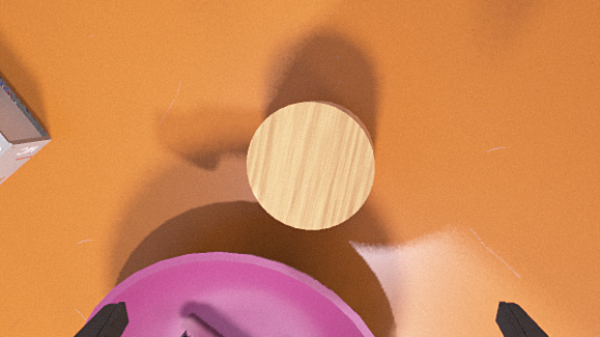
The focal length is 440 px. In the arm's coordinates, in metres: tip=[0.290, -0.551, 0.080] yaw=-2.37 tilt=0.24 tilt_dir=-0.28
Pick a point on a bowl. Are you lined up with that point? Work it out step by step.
Bowl: at (245, 333)
Where the gripper would land: (337, 224)
Offset right in the picture ≈ -0.040 m
Offset up in the picture ≈ -0.051 m
Picture right, in the arm's axes = (cos(yaw), sin(yaw)) = (cos(-2.37), sin(-2.37)) = (-0.717, -0.697)
Picture up, in the arm's axes = (-sin(yaw), cos(yaw)) = (0.697, -0.717)
Move = offset right · picture right + offset up · picture up = -0.040 · (-0.717, -0.697) + (-0.051) · (0.697, -0.717) = (-0.007, 0.064) m
Target = tip + move = (0.290, -0.551) + (-0.007, 0.064) = (0.283, -0.487) m
Distance to move = √((-0.007)² + 0.064²) = 0.064 m
Lined up (within 0.02 m)? 0.064 ≥ 0.02, so no
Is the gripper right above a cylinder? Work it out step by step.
Cylinder: at (311, 165)
Where the gripper would land: (337, 224)
Offset right in the picture ≈ -0.007 m
Offset up in the picture ≈ 0.030 m
Picture right, in the arm's axes = (cos(yaw), sin(yaw)) = (cos(-2.37), sin(-2.37)) = (-0.717, -0.697)
Picture up, in the arm's axes = (-sin(yaw), cos(yaw)) = (0.697, -0.717)
Move = offset right · picture right + offset up · picture up = -0.007 · (-0.717, -0.697) + 0.030 · (0.697, -0.717) = (0.026, -0.017) m
Target = tip + move = (0.290, -0.551) + (0.026, -0.017) = (0.316, -0.568) m
Distance to move = √(0.026² + (-0.017)²) = 0.031 m
Lined up (within 0.02 m)? 0.031 ≥ 0.02, so no
